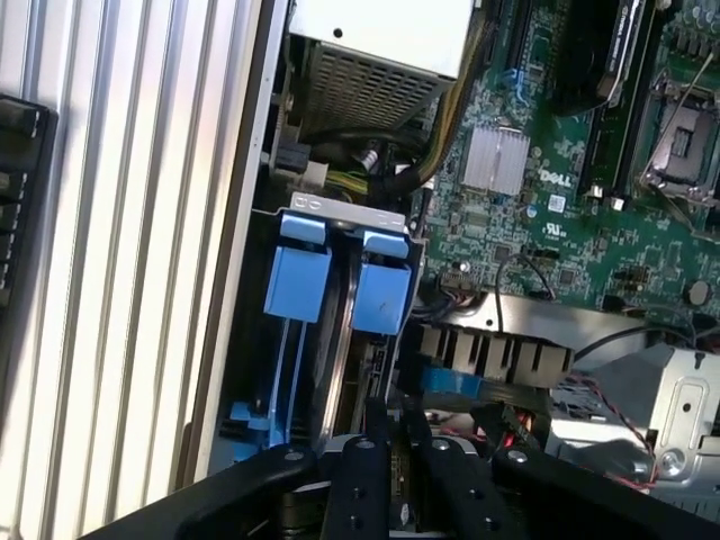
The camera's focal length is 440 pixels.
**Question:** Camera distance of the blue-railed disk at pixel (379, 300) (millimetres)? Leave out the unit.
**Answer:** 175

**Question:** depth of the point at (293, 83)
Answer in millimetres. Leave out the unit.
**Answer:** 180

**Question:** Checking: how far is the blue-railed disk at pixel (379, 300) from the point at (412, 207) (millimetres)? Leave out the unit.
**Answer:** 110

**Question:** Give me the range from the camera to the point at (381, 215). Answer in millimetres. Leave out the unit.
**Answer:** 171

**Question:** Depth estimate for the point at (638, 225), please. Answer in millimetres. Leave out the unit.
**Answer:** 351

